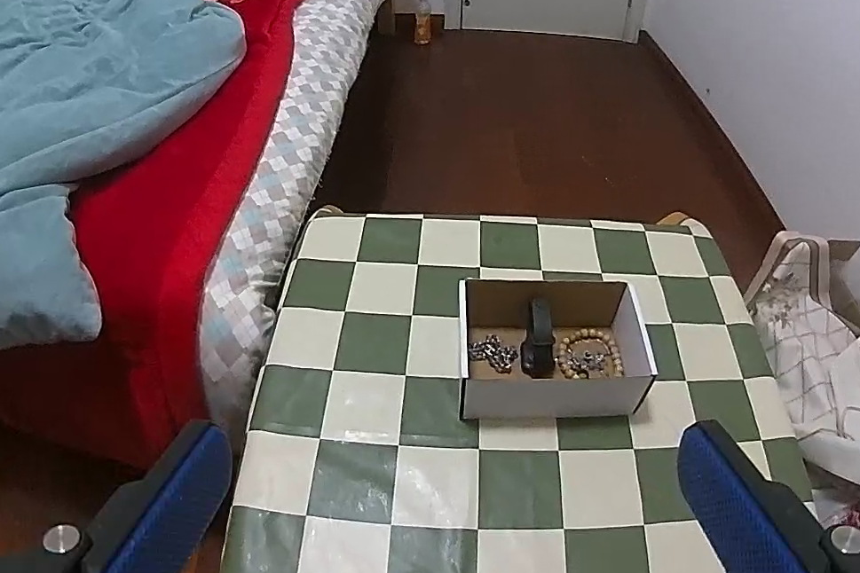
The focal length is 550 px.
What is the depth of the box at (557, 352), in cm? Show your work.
True size: about 14.1 cm
Opposite edges: (557, 281), (557, 418)
Size in pixels = 418 - 281 = 137 px
Depth = focal length * true size / size in pixels = 550 * 14.1 / 137 = 56.6 cm
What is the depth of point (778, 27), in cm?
125.6
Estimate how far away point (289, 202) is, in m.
0.753
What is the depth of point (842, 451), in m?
0.683
